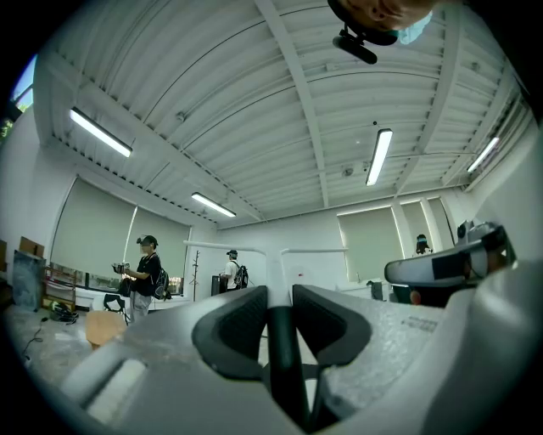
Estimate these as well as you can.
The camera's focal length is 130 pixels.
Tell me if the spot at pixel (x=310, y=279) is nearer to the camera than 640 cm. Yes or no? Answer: Yes.
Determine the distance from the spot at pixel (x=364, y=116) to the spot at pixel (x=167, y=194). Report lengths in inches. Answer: 154.2 in.
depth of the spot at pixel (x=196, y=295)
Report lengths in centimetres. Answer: 304.8 cm.
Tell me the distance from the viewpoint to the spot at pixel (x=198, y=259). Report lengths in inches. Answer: 135.6 in.
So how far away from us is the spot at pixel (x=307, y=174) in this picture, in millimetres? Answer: 2143 mm.
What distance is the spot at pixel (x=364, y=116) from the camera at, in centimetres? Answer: 109.7 cm.
